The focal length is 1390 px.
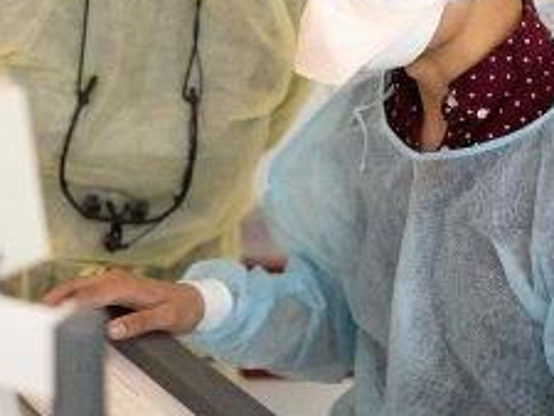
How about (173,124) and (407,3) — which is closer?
(407,3)

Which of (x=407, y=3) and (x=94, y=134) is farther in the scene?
(x=94, y=134)

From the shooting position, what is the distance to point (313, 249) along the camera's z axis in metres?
1.30

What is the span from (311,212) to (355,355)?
14cm

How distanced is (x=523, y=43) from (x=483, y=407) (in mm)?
290

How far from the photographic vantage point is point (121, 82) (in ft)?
4.97

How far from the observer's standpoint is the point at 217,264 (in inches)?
50.7

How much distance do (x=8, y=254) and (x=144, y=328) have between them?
57 centimetres

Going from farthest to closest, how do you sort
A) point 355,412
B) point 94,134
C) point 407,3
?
point 94,134
point 355,412
point 407,3

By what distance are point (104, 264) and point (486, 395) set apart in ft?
1.78

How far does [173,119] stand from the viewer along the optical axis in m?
1.53

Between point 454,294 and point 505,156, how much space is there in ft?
0.39

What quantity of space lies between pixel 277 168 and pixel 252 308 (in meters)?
0.14

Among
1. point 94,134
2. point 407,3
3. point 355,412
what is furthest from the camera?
point 94,134

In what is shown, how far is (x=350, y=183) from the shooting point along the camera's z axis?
1241mm

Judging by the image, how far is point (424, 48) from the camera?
3.67 feet

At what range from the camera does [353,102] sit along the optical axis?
4.16ft

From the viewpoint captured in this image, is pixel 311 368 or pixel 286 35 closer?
pixel 311 368

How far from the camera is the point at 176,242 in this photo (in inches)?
61.9

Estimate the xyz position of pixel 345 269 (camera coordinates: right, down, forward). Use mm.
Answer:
(62, 55, 1278)

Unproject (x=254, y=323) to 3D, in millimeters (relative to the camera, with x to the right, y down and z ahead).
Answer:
(-20, 103, 1262)

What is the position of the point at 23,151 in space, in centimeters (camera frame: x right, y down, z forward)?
(-11, -2, 59)

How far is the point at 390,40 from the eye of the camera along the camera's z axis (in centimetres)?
110
